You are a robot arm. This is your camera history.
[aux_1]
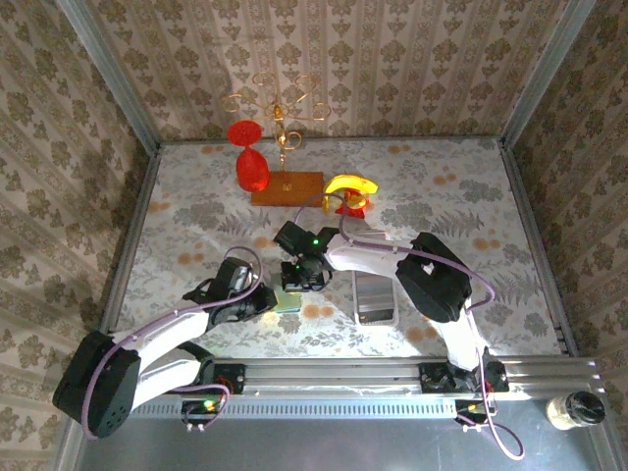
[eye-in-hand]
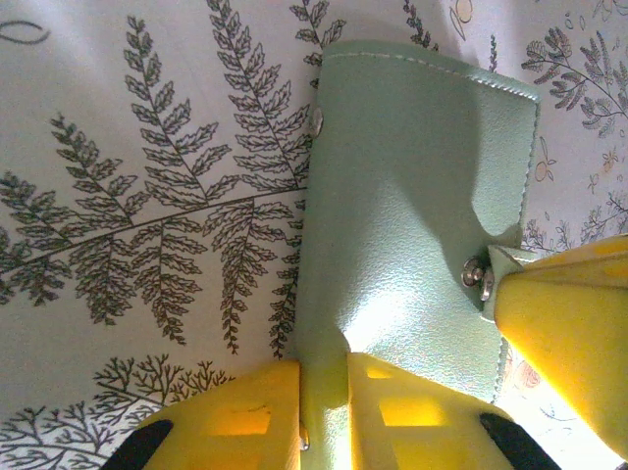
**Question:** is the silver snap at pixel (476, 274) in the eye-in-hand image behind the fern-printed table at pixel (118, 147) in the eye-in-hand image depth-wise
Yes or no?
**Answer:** yes

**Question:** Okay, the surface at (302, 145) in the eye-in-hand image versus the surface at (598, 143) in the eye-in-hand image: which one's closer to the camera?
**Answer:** the surface at (302, 145) in the eye-in-hand image

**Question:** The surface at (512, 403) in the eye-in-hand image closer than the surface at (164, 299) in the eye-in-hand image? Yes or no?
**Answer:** no

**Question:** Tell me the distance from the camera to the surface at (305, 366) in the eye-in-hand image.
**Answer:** 9 cm

